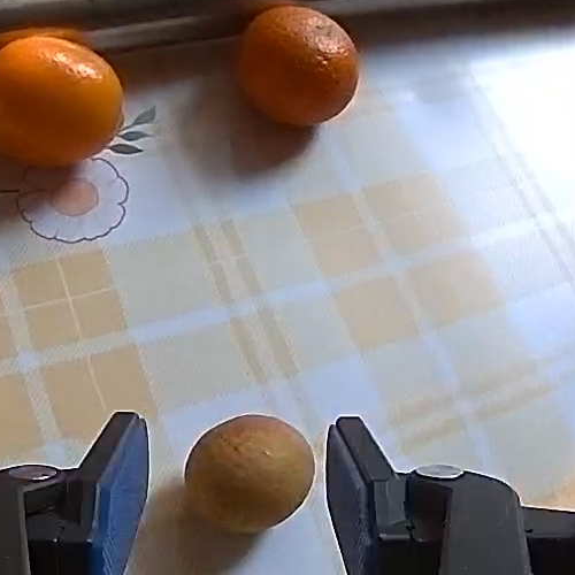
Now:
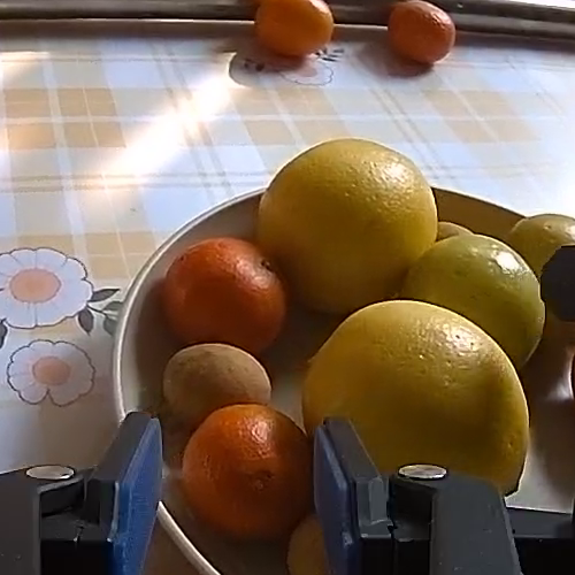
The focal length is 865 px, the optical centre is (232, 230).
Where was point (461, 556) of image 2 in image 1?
on the gripper
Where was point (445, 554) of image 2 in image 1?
on the gripper
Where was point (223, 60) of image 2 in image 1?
out of view
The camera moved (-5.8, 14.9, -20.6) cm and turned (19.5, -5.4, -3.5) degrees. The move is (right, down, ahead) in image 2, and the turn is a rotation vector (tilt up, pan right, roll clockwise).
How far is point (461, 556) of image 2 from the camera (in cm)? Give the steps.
In image 1: it moves with the camera, so can't triangulate
Depth: about 8.2 cm
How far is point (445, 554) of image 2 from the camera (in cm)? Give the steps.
In image 1: it moves with the camera, so can't triangulate
Depth: about 8.3 cm
